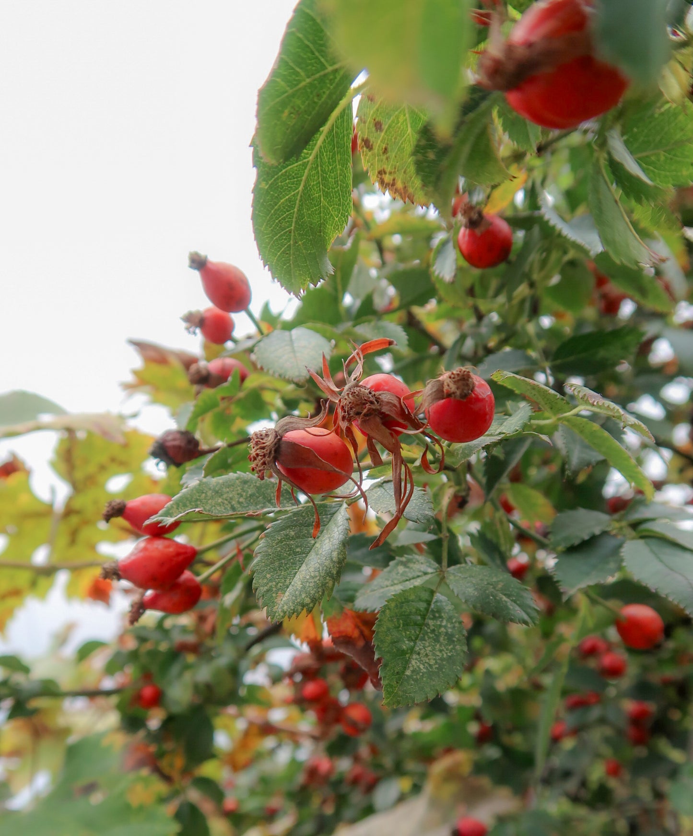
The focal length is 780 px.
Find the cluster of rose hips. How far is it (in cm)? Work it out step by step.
Pixel: (375, 422)
Endpoints: (252, 465), (491, 392)
Size in the image = √((491 - 252)² + (465 - 392)²) = 250 px
Physical size ≈ 3.8 cm
Depth = focal length × physical size / size in the image = 780 × 3.8 / 250 = 11.9 cm
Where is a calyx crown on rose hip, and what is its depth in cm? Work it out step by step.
Pixel: (374, 425)
Endpoints: (347, 358), (408, 503)
Size in the image = √((408 - 347)² + (503 - 358)²) = 157 px
Physical size ≈ 2.4 cm
Depth = focal length × physical size / size in the image = 780 × 2.4 / 157 = 11.9 cm
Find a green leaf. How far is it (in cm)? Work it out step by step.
Pixel: (304, 205)
Endpoints: (281, 283), (346, 101)
Size in the image = √((346 - 281)² + (283 - 101)²) = 193 px
Physical size ≈ 3.1 cm
Depth = focal length × physical size / size in the image = 780 × 3.1 / 193 = 12.5 cm
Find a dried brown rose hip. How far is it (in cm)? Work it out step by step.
Pixel: (177, 448)
Endpoints: (149, 448), (216, 448)
Size in the image = 216 - 149 = 67 px
Physical size ≈ 1.4 cm
Depth = focal length × physical size / size in the image = 780 × 1.4 / 67 = 16.3 cm
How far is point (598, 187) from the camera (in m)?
0.119
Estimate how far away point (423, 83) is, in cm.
6.8
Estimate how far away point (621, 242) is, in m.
0.119
